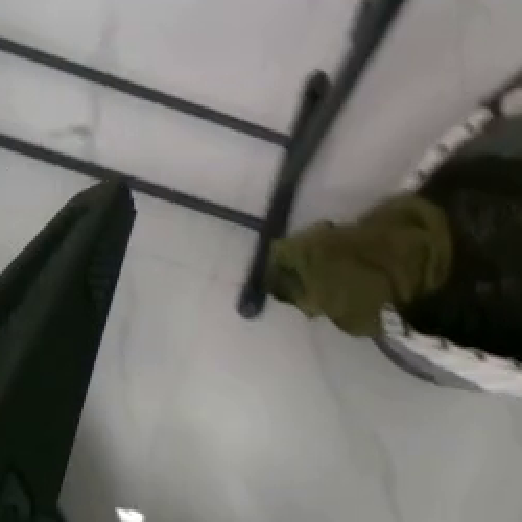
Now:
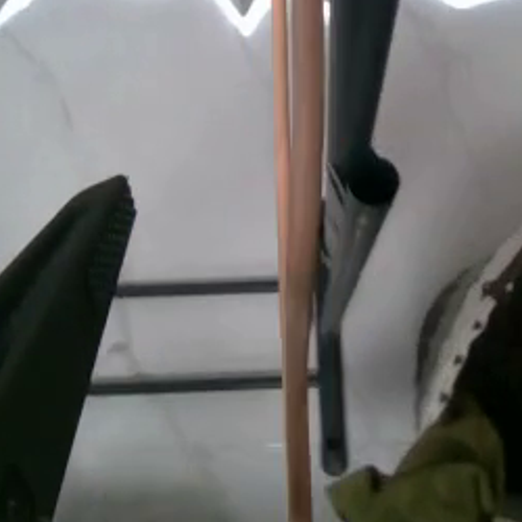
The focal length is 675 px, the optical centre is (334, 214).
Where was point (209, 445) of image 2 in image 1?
[136, 250]
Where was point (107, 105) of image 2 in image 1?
out of view
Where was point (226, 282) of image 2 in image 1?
[206, 112]
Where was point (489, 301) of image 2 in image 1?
[486, 111]
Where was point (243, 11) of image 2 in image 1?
out of view
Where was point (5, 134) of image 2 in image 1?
out of view
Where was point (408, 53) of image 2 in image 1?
out of view
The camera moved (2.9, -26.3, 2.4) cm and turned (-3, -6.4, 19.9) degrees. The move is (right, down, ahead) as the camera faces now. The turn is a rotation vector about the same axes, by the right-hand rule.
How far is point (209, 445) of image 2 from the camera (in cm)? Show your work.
In image 1: (136, 250)
Lens distortion: small
Corrected for the turn = (136, 250) rotated by (3, 6.4, -19.9) degrees = (232, 265)
Shift in y = 265 - 445 = -180 px
Pixels from centre = 265 - 214 = 51 px
Depth = (focal length * move down - pixels from centre * move ahead) / shift = (675 * (-26.3) - 51 * 2.4) / (-180) = (-17752.5 - 122.4) / (-180) = -17874.9 / (-180) = 99.3 cm
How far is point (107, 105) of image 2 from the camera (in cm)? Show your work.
In image 1: out of view, so can't triangulate
Depth by eye: about 111.5 cm
